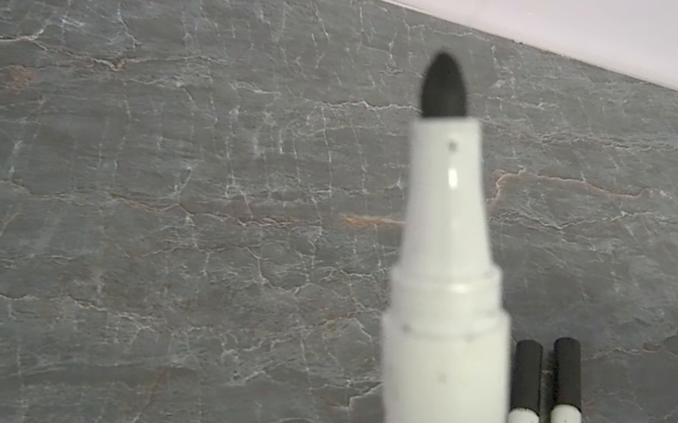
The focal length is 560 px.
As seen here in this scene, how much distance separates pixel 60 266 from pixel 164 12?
0.18 m

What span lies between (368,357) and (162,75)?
19.9cm

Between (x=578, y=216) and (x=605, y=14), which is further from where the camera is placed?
(x=605, y=14)

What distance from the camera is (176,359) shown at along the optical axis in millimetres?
248

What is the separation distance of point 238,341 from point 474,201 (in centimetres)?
21.6

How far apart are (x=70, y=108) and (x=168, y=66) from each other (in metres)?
0.06

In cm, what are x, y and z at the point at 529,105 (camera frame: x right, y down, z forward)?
(13.3, -6.7, 37.6)

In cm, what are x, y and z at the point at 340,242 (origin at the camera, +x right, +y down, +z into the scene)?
(0.3, 1.6, 29.2)

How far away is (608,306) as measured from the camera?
0.28 m

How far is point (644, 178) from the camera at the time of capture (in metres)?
0.35

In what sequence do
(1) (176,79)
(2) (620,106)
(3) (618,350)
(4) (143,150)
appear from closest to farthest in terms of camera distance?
1. (3) (618,350)
2. (4) (143,150)
3. (1) (176,79)
4. (2) (620,106)

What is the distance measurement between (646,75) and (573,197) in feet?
0.56

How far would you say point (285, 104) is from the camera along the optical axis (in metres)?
0.35

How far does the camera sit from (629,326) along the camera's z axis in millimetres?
279

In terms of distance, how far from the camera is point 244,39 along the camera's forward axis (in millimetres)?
378

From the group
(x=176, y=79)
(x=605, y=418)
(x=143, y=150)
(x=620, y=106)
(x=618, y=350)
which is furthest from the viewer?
(x=620, y=106)

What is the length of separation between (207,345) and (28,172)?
0.12 meters

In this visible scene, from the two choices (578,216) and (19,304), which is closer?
(19,304)

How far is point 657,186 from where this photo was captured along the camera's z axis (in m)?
0.34

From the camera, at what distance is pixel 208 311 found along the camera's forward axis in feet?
0.86

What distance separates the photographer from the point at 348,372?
0.25m

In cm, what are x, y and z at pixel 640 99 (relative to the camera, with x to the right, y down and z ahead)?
(22.5, -7.8, 39.5)

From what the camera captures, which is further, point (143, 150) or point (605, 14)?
point (605, 14)
